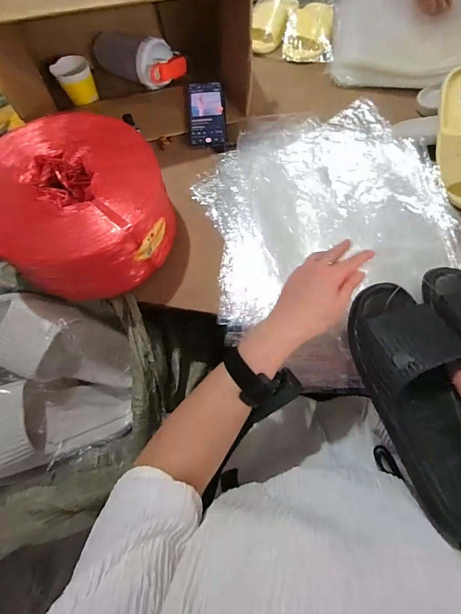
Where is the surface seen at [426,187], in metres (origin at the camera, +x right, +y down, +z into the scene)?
(0.328, -0.201, 0.522)

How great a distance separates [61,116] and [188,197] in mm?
228

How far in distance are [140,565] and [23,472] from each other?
31.5cm

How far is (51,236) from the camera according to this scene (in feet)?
1.526

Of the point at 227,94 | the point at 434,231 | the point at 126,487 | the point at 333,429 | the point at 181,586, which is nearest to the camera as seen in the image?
the point at 181,586

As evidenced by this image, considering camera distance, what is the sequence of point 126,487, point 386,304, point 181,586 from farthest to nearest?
point 386,304 > point 126,487 > point 181,586

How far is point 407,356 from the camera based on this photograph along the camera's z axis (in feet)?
1.212

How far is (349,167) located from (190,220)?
285mm

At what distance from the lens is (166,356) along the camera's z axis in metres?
0.581

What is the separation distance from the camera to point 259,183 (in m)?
0.562

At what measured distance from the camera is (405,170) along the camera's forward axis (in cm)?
52.4

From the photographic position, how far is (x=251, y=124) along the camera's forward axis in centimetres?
63.0

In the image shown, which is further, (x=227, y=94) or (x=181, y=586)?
(x=227, y=94)

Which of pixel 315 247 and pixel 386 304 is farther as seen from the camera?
pixel 315 247

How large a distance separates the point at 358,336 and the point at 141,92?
0.725m

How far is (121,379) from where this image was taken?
0.589 meters

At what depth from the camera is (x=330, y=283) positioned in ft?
1.250

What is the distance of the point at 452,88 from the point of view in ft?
1.734

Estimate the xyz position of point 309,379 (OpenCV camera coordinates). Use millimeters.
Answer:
(112, 96, 484)

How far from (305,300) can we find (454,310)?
0.660 feet

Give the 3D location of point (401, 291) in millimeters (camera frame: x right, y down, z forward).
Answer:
(230, -23, 440)

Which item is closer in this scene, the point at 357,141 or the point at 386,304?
the point at 386,304

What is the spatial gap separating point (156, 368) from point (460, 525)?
391mm
